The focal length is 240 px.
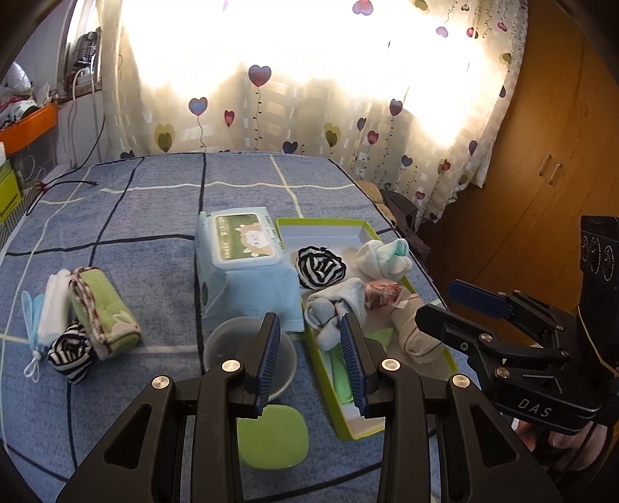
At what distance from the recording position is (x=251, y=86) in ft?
1.63

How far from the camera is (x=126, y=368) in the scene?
0.533ft

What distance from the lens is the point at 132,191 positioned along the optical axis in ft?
1.12

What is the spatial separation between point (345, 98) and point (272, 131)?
0.23m

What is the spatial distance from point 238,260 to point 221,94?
50.4 cm

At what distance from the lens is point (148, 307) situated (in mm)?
216

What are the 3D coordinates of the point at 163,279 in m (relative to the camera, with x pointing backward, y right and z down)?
(-0.247, -0.173, 0.023)

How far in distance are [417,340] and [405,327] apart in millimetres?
22

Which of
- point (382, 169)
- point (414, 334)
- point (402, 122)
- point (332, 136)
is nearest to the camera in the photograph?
point (414, 334)

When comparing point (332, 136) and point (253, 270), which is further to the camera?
point (332, 136)

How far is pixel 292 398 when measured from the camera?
194 mm

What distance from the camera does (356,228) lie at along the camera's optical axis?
380 mm

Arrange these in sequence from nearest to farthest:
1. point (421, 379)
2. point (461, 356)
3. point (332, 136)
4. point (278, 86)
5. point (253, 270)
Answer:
point (421, 379) < point (253, 270) < point (461, 356) < point (278, 86) < point (332, 136)

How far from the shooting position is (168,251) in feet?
0.89

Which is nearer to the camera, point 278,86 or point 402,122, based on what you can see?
point 278,86

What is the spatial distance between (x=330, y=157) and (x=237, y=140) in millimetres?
293

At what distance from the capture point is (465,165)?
2.367 feet

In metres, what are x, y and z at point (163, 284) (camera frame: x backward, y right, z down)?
(-0.244, -0.170, 0.029)

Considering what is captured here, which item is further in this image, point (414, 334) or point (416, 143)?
point (416, 143)

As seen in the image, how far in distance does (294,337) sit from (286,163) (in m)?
0.43

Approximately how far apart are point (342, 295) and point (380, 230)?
231 mm

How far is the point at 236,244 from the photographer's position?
0.717ft

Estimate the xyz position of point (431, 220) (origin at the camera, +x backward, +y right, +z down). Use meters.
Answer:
(-0.942, 0.547, -0.174)
